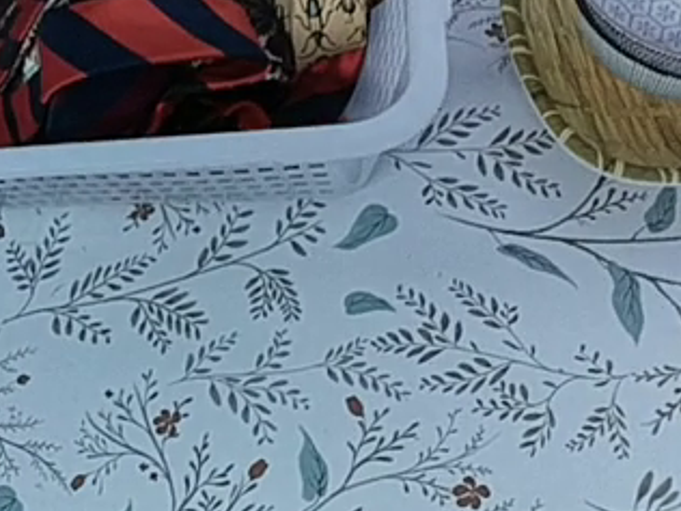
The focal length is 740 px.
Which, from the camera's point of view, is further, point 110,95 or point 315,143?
point 110,95

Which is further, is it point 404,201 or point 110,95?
point 404,201

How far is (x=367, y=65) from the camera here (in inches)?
14.24

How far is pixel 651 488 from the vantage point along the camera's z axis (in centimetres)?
29.1

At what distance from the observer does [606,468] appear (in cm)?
29.7

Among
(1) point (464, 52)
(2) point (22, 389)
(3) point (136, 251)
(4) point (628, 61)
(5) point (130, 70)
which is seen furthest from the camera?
(1) point (464, 52)

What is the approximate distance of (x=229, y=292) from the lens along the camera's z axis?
34.8cm

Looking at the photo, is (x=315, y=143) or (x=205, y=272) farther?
(x=205, y=272)

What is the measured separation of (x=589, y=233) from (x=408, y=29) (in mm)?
137

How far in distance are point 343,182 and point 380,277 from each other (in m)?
0.05

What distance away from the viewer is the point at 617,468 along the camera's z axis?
11.68 inches

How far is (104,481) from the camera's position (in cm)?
31.2

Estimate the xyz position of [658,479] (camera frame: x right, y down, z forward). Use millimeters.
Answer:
(141, 96, 293)

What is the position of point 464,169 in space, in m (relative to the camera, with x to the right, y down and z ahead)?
(0.062, -0.043, 0.364)

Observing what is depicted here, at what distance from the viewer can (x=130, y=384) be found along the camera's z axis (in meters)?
0.33

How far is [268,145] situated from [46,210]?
18.1 cm

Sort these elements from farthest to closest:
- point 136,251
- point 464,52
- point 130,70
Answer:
point 464,52 > point 136,251 > point 130,70

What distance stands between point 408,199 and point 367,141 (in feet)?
0.36

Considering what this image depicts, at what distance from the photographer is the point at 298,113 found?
1.193 ft

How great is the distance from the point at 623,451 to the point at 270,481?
0.15 m

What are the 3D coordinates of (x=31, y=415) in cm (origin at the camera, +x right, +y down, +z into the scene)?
(-14.8, 7.9, 32.8)

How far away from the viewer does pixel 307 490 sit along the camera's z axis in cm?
30.5

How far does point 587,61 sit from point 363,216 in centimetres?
15.0
